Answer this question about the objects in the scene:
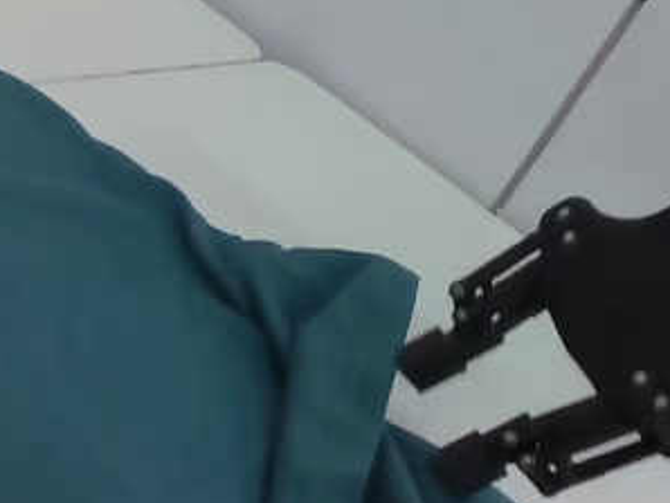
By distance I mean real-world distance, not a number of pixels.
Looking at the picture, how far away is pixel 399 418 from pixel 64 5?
13.46 inches

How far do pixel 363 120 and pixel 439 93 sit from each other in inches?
2.09

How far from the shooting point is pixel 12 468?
418 mm

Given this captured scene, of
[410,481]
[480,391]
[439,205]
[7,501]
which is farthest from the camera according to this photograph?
[439,205]

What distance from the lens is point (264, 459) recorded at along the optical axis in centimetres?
49.6

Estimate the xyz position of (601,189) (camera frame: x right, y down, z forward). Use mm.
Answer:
(166, -39, 856)

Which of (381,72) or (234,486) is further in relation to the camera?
(381,72)

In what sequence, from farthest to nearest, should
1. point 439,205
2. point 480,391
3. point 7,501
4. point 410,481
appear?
point 439,205 → point 480,391 → point 410,481 → point 7,501

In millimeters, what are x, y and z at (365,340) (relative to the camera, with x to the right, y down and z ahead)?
(12, 36, 559)

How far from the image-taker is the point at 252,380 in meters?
0.54

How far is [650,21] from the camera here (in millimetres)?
826

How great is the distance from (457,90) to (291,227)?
0.24 m

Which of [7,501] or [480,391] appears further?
[480,391]

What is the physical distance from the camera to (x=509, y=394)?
66.3cm

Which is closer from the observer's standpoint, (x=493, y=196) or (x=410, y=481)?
(x=410, y=481)

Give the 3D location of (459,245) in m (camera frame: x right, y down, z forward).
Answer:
(0.073, -0.003, 0.797)

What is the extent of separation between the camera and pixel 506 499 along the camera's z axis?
545 millimetres

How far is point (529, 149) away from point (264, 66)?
0.585 feet

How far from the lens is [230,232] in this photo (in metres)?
0.64

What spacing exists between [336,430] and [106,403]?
0.10 m

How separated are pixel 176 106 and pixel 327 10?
0.20 meters

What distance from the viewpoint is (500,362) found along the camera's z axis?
68.8cm

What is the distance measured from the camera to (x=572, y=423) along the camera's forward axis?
47.6cm
